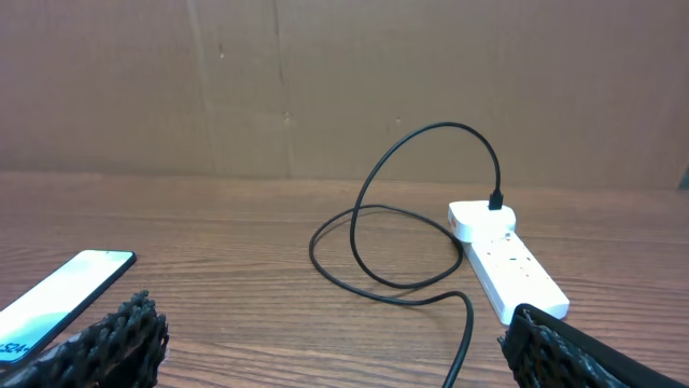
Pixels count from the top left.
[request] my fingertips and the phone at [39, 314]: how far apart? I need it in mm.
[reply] 393 millimeters
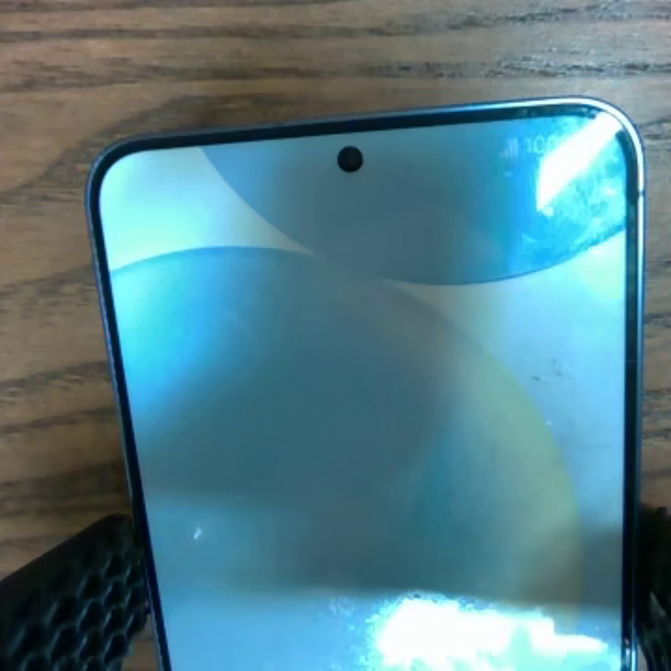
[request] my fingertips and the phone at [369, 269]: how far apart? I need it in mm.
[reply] 45 millimeters
